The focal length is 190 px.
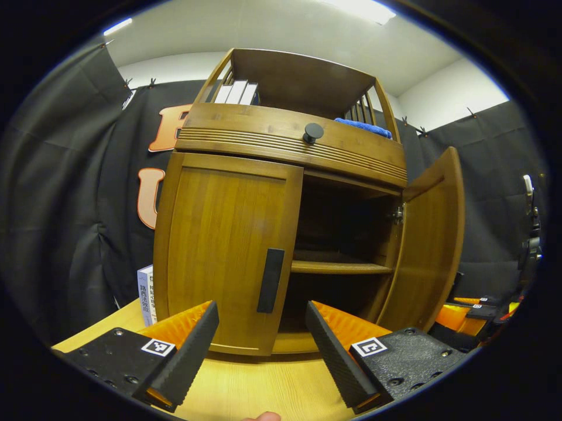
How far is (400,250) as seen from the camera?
1.259 feet

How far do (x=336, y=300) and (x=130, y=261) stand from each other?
3.314 feet

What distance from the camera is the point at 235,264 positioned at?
1.058ft

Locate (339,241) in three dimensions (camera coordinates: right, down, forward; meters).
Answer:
(0.239, 0.143, 0.729)

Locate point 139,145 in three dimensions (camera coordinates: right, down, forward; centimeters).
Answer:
(-69.2, -37.4, 67.8)

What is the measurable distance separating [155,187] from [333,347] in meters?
0.879

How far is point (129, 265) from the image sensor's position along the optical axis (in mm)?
701

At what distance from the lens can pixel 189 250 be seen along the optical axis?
0.308 meters

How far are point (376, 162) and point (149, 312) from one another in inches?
31.97

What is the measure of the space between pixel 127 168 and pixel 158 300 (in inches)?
30.90

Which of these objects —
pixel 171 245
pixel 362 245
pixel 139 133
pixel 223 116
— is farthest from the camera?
pixel 139 133

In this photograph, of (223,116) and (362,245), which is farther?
(362,245)

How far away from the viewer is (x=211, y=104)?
35.2 centimetres

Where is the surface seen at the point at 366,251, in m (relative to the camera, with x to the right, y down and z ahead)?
(0.270, 0.144, 0.533)

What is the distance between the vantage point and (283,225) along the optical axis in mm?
343

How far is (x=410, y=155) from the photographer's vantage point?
89.6cm

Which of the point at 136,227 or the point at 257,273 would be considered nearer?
the point at 257,273

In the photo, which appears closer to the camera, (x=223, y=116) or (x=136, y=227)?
(x=223, y=116)

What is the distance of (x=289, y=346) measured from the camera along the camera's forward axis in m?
0.395

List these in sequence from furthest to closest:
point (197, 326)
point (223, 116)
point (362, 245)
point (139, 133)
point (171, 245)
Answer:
point (139, 133), point (362, 245), point (223, 116), point (171, 245), point (197, 326)

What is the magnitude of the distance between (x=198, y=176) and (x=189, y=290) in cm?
25.4

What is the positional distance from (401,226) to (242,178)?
1.292 feet

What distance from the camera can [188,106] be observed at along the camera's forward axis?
701 mm
